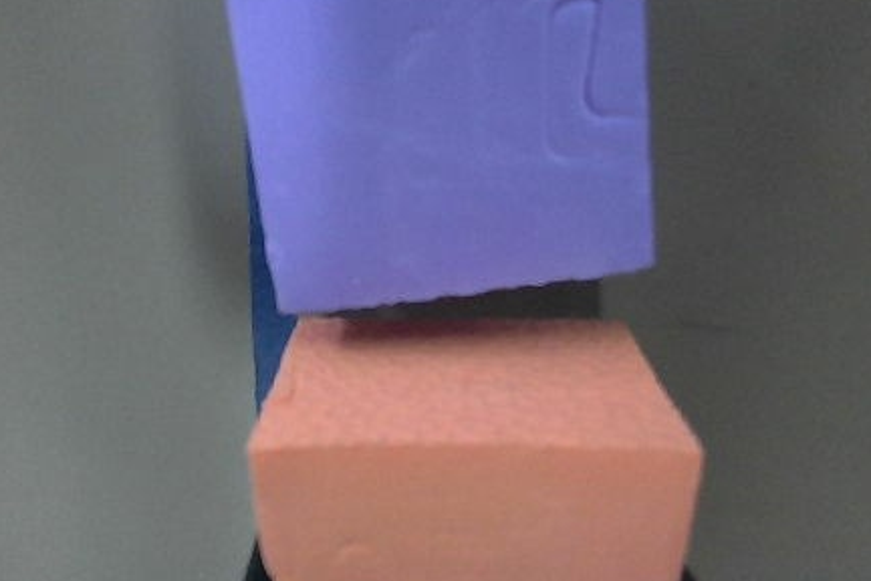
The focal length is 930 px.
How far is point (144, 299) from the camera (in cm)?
20.3
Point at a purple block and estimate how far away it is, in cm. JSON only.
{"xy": [436, 81], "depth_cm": 12.7}
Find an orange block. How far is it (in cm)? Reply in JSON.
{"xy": [480, 501], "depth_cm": 11.8}
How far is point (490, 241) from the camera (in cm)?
13.2
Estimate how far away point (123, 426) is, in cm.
21.0
